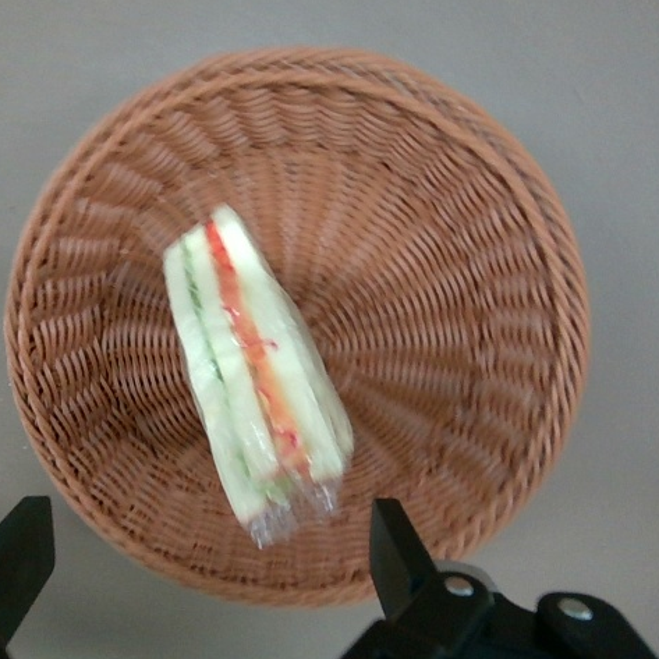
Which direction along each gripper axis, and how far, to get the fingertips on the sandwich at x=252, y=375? 0.4 in right / 0.9 in up / 2.7 in forward
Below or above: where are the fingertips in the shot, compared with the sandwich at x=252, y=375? below
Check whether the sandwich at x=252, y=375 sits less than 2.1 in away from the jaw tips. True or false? false
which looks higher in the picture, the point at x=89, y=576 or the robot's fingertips the robot's fingertips
